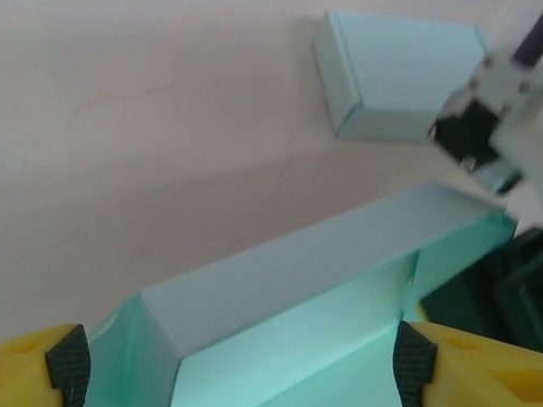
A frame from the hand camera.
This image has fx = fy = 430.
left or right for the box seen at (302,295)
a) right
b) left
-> a
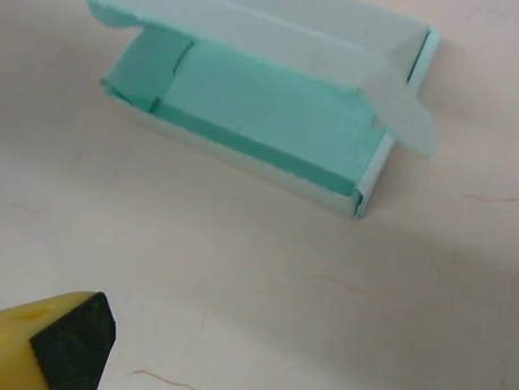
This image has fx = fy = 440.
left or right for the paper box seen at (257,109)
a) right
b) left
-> b
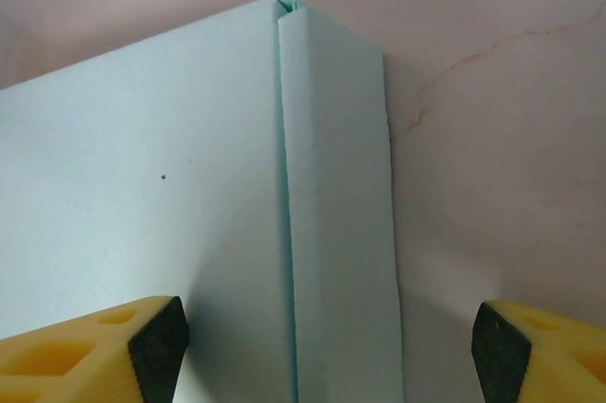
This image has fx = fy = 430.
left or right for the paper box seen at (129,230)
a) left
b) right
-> a
